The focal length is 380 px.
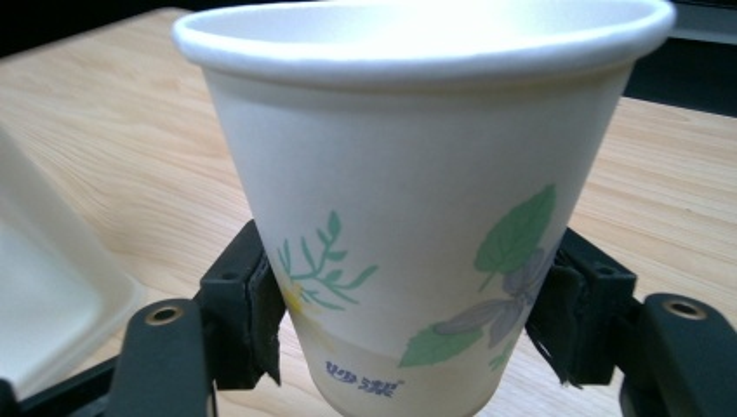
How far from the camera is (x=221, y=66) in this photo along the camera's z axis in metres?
0.04

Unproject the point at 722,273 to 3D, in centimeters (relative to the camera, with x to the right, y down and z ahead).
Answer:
(19.1, 3.4, 20.2)

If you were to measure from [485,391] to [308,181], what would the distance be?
2.56 inches

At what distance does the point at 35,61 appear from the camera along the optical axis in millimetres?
441

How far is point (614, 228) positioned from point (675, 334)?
7.77 inches

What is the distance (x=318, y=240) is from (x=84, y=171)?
12.30 inches

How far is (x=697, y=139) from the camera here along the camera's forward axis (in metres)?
0.29

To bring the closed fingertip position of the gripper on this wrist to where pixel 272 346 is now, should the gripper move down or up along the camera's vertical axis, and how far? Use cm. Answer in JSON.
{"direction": "down", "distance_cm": 2.0}

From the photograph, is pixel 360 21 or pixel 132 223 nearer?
pixel 360 21

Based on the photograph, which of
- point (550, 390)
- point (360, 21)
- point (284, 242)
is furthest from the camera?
point (550, 390)

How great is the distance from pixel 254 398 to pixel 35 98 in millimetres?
403

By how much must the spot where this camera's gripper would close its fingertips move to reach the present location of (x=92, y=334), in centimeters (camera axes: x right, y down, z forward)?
(-14.0, 5.2, 6.7)

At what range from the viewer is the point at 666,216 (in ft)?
0.76

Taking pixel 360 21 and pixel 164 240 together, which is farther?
pixel 164 240

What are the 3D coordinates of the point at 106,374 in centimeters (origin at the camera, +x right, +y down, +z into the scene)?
(-4.3, 2.7, 6.2)

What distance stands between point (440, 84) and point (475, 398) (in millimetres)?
71

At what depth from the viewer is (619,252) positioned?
0.700 feet

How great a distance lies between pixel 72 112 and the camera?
352mm

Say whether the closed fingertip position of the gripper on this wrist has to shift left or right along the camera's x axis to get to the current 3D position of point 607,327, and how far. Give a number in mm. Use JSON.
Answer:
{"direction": "right", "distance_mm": 36}

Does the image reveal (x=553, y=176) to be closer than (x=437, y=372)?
Yes

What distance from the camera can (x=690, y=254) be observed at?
0.21 metres

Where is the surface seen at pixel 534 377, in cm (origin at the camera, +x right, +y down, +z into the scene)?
(7.4, 7.4, 16.5)

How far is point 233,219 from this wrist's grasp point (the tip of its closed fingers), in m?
0.16

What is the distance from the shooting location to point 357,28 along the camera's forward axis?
0.293ft

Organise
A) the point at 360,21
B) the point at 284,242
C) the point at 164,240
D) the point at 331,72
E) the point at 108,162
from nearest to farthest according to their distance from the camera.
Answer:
the point at 331,72 → the point at 284,242 → the point at 360,21 → the point at 164,240 → the point at 108,162

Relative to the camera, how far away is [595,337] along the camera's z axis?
0.07 m

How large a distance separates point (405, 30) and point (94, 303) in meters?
0.18
